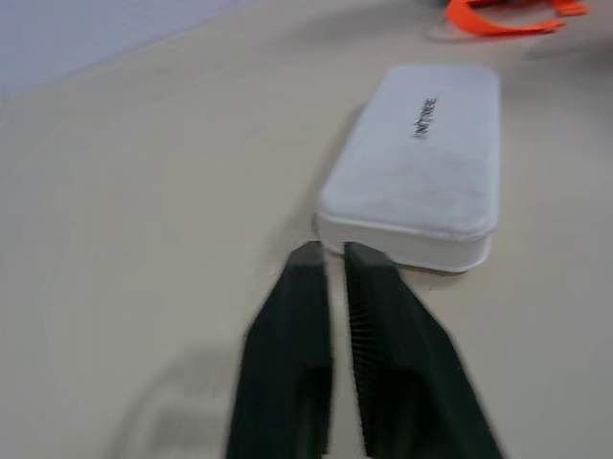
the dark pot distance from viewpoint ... Dark pot not found.
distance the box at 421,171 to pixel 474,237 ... 3.7 cm.
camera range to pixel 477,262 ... 15.1 cm.
